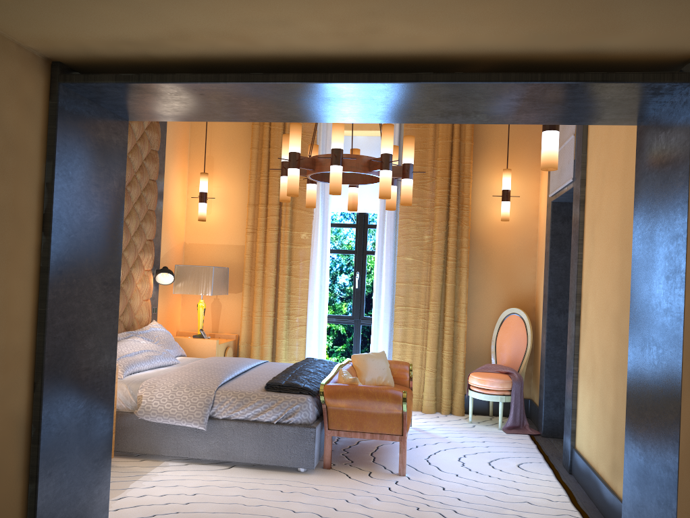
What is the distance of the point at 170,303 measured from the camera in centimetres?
654

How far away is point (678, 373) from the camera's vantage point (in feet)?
6.99

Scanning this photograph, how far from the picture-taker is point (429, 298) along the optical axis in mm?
6302

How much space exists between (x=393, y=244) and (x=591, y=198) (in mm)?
2454

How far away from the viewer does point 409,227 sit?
6.34 m

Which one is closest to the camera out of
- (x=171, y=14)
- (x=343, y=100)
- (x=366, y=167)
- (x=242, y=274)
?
(x=171, y=14)

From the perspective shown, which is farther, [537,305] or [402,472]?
[537,305]

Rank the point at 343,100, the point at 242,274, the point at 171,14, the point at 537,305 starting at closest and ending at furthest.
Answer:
the point at 171,14 < the point at 343,100 < the point at 537,305 < the point at 242,274

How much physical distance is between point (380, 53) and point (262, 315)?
15.0 ft

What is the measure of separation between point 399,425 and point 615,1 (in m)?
3.09

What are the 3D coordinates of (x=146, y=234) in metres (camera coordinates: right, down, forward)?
(-1.91, -0.23, 5.79)

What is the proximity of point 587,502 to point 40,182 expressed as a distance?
363 centimetres

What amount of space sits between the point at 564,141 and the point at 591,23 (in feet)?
10.8

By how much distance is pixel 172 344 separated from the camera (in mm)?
5613

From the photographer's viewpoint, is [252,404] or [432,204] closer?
[252,404]

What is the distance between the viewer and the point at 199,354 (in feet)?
19.8

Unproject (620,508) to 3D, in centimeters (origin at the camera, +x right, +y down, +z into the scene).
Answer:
(152, 138, 328)

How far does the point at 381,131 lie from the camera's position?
4669 millimetres

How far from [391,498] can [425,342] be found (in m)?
2.73

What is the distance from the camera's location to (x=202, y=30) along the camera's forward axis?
210 centimetres

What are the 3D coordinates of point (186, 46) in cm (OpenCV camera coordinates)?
(-59, -79, 225)

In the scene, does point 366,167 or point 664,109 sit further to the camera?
point 366,167

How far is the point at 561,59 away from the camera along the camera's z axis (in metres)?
2.21
